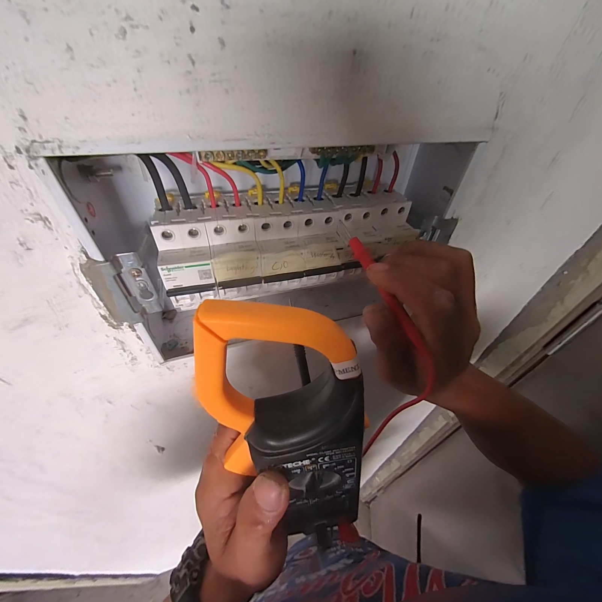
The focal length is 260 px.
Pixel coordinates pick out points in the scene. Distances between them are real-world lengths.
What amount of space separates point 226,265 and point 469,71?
20.1 cm

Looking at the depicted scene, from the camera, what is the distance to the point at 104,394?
25.2 cm

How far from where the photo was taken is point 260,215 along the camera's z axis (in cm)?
20.1

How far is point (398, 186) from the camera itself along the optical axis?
28.6cm

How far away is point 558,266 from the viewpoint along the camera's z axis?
1.197 ft

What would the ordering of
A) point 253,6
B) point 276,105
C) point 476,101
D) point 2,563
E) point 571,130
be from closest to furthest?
1. point 253,6
2. point 276,105
3. point 476,101
4. point 571,130
5. point 2,563

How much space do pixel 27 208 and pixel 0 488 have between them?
1.247 ft

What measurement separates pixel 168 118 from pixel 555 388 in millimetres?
590

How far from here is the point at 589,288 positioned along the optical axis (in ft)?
1.14

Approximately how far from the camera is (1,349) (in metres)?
0.19

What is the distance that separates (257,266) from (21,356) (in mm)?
191

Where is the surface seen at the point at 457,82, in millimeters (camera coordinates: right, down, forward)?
(98, -136, 160)

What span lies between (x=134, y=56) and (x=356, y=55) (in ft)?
0.35

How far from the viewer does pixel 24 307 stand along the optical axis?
0.562ft

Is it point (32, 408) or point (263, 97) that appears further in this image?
point (32, 408)

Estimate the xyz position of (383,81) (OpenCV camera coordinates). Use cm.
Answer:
(4.8, -12.7, 14.8)

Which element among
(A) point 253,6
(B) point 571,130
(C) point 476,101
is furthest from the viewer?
(B) point 571,130

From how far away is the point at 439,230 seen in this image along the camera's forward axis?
0.797ft

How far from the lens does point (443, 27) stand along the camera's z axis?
13.9cm

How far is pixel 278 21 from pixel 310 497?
0.906ft

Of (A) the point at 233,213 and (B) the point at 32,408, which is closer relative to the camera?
(A) the point at 233,213

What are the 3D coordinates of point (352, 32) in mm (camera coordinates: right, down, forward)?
(26, -136, 130)

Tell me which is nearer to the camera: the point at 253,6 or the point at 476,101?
the point at 253,6
